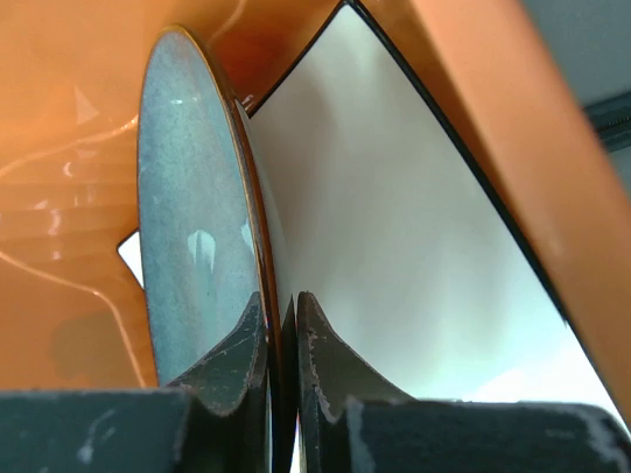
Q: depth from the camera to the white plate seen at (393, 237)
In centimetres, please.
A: about 18.0 cm
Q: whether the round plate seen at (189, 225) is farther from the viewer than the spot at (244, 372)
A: yes
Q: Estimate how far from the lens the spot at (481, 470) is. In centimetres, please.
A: about 3.1 cm
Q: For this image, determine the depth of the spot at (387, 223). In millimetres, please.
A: about 181 mm
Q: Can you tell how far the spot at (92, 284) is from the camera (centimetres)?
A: about 27.1 cm
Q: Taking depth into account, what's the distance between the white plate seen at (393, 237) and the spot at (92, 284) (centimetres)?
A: about 19.1 cm
